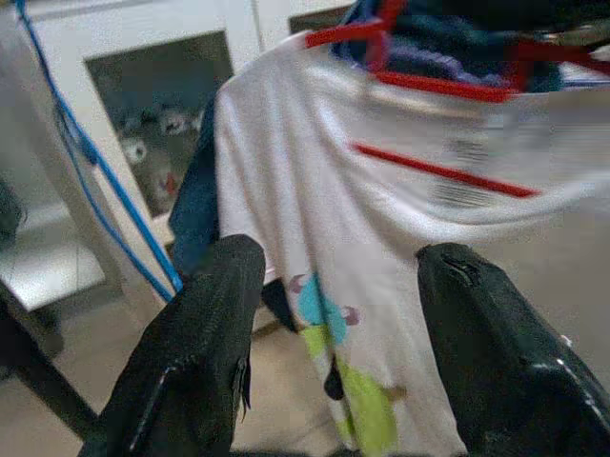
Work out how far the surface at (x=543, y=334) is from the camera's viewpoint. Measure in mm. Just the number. 63
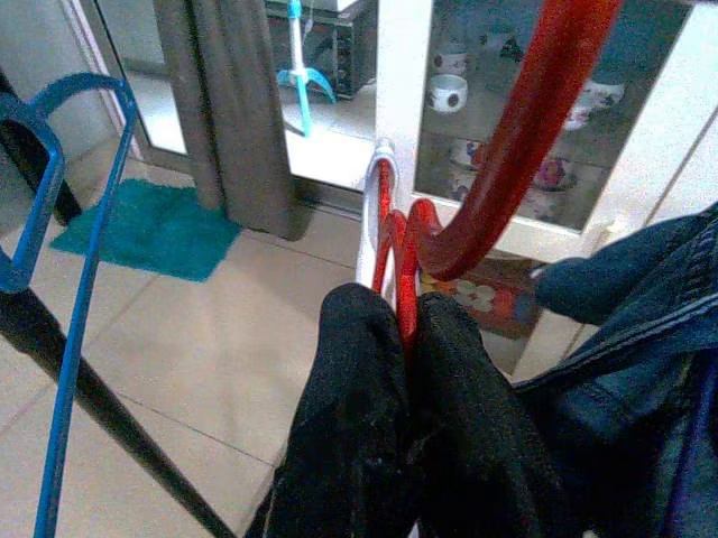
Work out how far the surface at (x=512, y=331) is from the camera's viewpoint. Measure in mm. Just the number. 892
